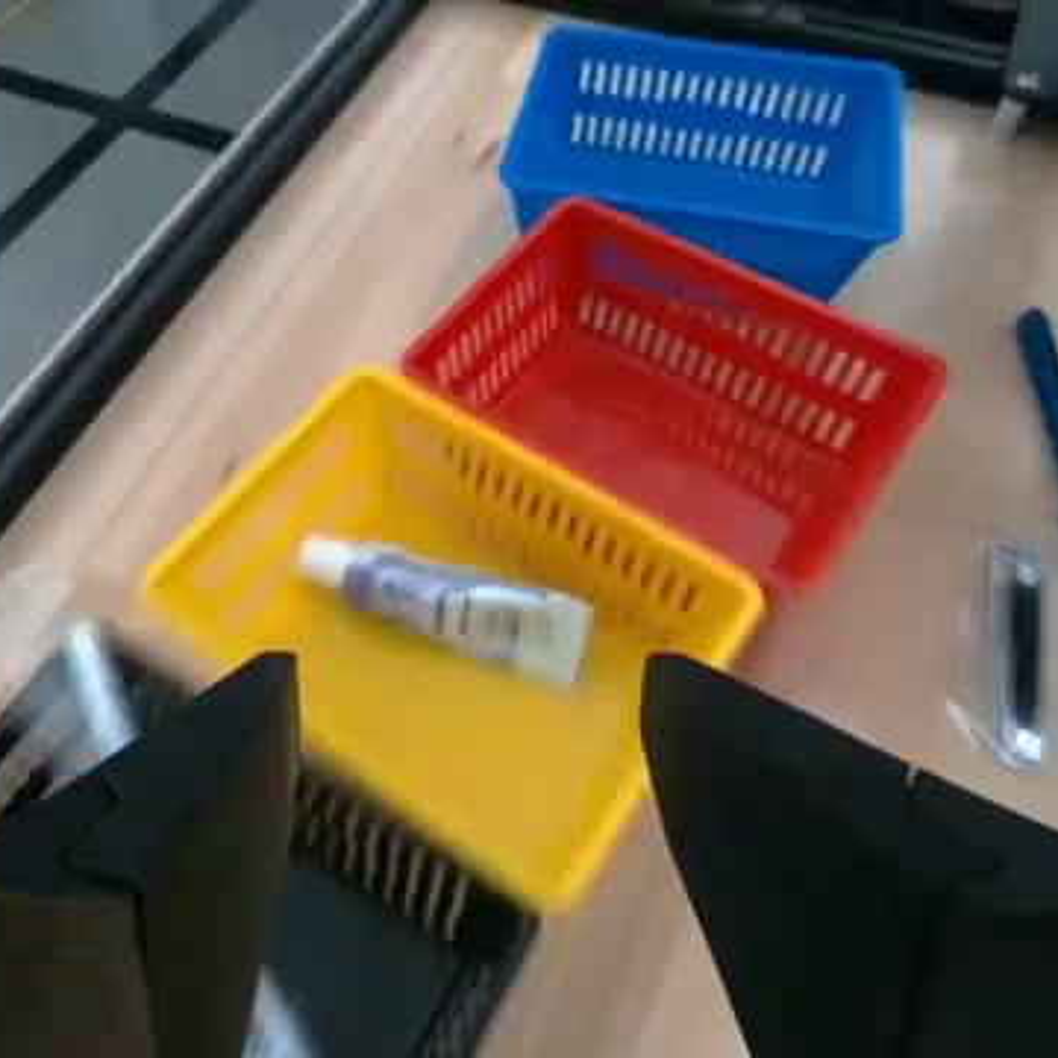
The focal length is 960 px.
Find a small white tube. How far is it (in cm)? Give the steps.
Pixel: (509, 621)
Endpoints: (299, 552), (586, 648)
Size in pixels = sqrt((586 - 299)^2 + (648 - 552)^2) = 303 px
Actual size: about 10.3 cm
Depth = focal length * actual size / size in pixels = 960 * 10.3 / 303 = 32.6 cm
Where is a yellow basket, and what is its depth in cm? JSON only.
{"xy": [495, 753], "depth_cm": 30.6}
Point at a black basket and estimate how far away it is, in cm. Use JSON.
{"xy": [398, 944], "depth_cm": 27.4}
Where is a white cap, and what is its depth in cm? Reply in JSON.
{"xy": [327, 556], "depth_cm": 32.9}
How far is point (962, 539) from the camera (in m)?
0.344
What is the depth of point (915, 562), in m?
0.340
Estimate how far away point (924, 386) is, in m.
0.307
